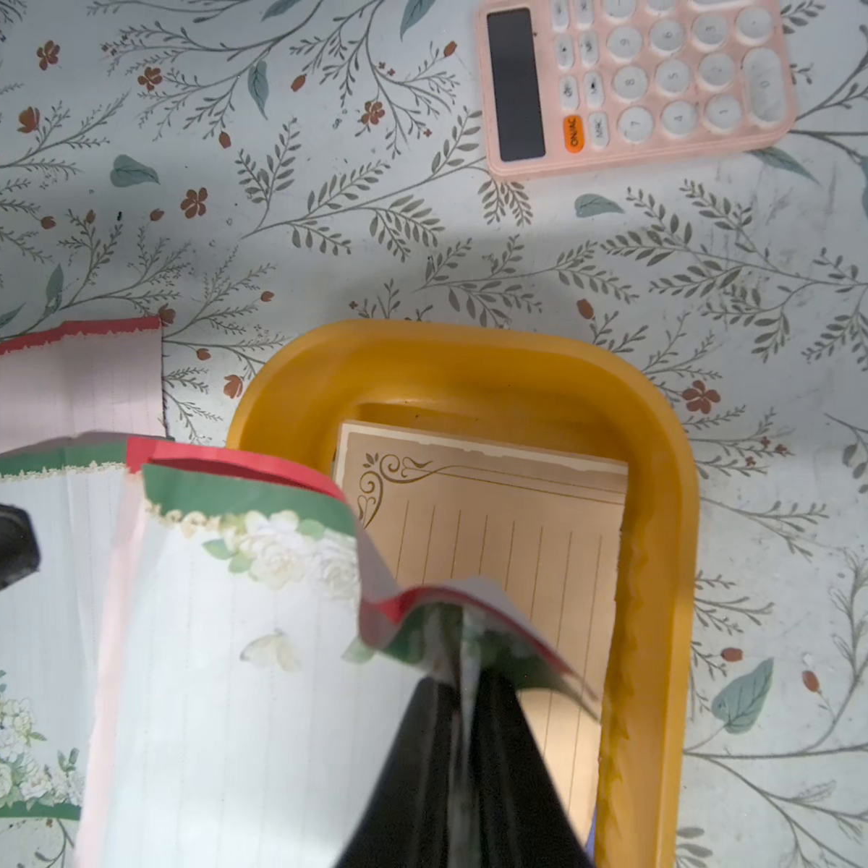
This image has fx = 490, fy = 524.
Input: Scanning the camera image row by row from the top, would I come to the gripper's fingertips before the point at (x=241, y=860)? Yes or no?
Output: Yes.
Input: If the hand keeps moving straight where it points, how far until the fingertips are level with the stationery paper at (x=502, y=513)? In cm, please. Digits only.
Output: 11.4
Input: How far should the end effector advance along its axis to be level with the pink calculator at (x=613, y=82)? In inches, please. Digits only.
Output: 8.2
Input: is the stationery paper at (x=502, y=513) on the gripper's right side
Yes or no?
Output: Yes.
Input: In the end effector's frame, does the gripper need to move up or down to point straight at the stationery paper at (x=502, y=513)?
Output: down
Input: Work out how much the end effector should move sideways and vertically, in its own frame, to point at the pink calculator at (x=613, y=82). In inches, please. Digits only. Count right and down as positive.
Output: [2.5, -4.7]
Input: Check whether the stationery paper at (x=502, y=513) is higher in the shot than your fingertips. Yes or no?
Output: Yes.
